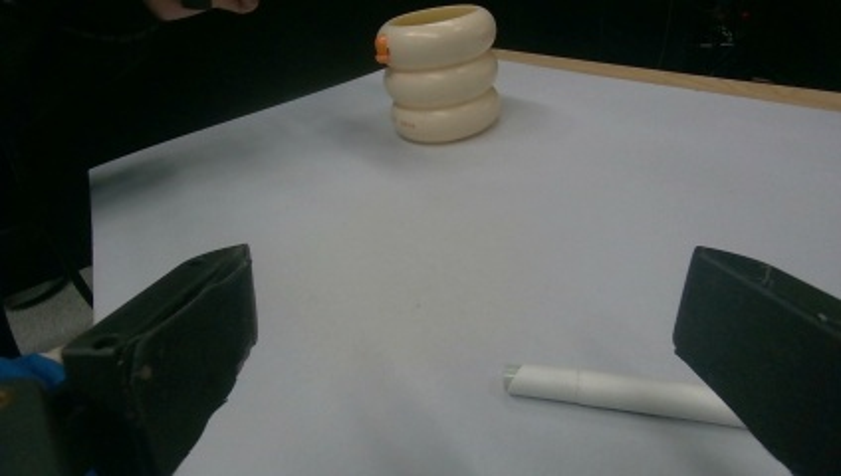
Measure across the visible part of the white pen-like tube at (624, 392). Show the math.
Real size ≈ 1.2 cm
Edge pixels: (622, 409), (627, 377)
Size in the image = √((627 − 622)² + (409 − 377)²) = 32 px
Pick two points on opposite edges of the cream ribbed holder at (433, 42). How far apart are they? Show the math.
Real size ≈ 9.6 cm
Edge pixels: (385, 82), (496, 66)
Size in the image = √((496 − 385)² + (82 − 66)²) = 112 px
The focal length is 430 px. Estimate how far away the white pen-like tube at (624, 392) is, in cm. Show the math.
Distance from the camera = focal length × real size ÷ size in the image = 430 × 1.2 ÷ 32 = 16.1 cm
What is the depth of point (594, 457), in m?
0.15
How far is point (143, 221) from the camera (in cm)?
36.0
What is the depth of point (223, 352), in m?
0.07
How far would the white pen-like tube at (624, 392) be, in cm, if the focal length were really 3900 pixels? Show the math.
Distance from the camera = focal length × real size ÷ size in the image = 3900 × 1.2 ÷ 32 = 146.2 cm
